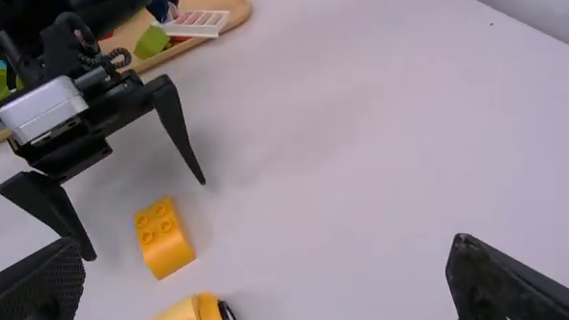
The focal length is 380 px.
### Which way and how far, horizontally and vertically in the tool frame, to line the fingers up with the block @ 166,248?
left 7.0 cm, down 13.2 cm

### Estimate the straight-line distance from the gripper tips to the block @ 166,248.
approx 20.2 cm

